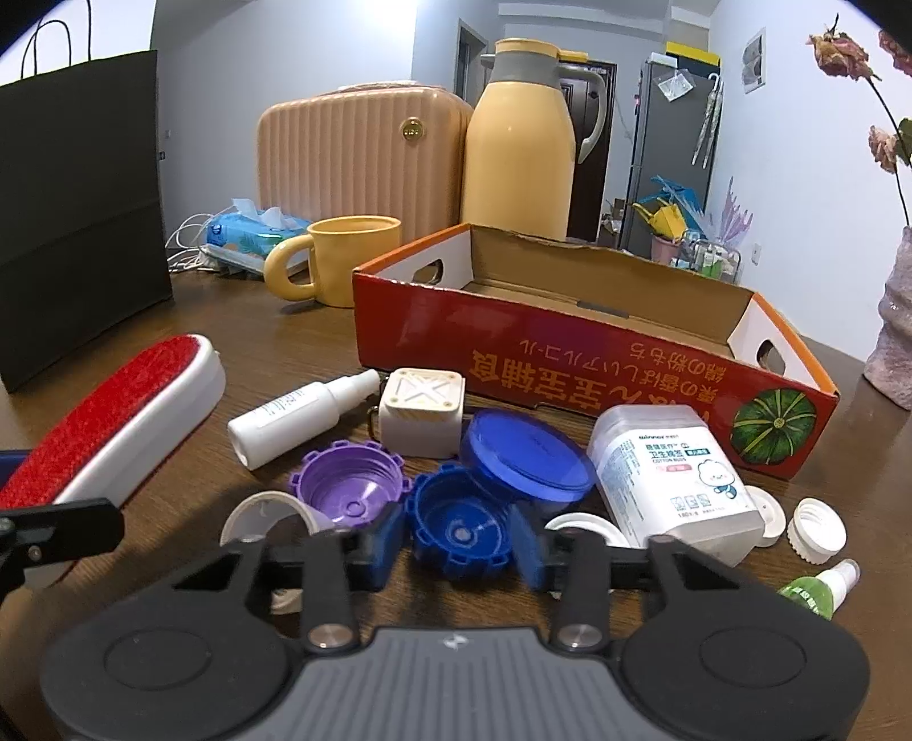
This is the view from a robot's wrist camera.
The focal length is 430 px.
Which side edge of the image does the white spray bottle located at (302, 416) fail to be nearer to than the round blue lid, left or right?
right
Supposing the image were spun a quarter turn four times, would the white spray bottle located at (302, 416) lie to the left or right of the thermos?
left
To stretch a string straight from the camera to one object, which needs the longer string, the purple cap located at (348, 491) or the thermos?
the thermos
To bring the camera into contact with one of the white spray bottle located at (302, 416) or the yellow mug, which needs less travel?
the white spray bottle
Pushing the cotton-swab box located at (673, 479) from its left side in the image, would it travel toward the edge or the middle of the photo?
the edge
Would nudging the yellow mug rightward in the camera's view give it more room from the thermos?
no
